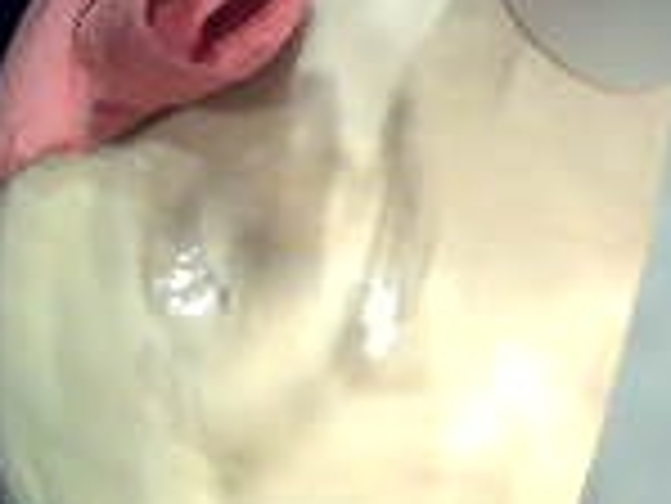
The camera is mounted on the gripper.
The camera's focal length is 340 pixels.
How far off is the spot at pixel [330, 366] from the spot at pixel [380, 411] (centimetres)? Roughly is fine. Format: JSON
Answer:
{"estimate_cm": 4}
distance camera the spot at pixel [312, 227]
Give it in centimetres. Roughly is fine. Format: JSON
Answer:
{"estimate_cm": 19}
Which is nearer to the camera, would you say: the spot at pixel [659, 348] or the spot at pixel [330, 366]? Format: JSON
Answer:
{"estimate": "spot at pixel [330, 366]"}
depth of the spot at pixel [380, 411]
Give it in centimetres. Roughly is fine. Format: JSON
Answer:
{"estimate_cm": 20}
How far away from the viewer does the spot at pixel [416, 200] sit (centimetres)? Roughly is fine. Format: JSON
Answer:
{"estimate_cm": 19}
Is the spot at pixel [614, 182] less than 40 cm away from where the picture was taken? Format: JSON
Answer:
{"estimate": true}
